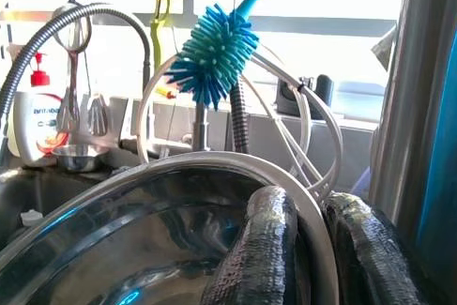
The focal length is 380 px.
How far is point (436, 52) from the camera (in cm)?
15.2
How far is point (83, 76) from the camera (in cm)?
62.4
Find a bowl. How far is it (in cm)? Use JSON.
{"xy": [80, 157], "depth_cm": 60.6}
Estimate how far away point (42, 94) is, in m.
0.611
